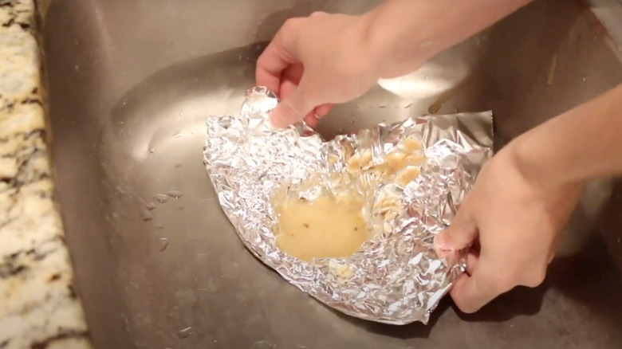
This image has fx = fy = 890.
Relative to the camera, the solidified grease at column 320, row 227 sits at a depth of 813 mm.
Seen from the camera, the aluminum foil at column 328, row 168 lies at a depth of 843 mm.
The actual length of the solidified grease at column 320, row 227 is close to 82 mm.
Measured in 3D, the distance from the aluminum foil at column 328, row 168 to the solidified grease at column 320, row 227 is 62 mm.
